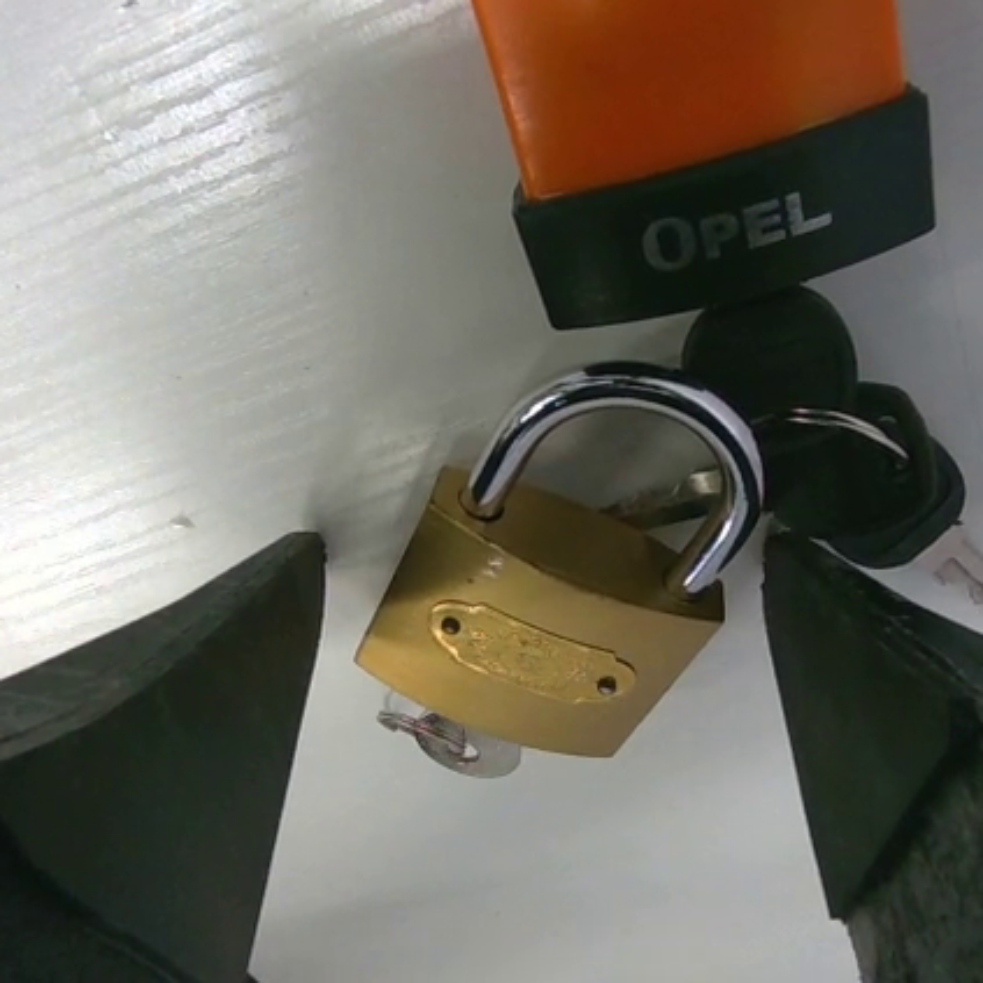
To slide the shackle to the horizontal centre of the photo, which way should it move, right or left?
left
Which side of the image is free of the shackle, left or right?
left
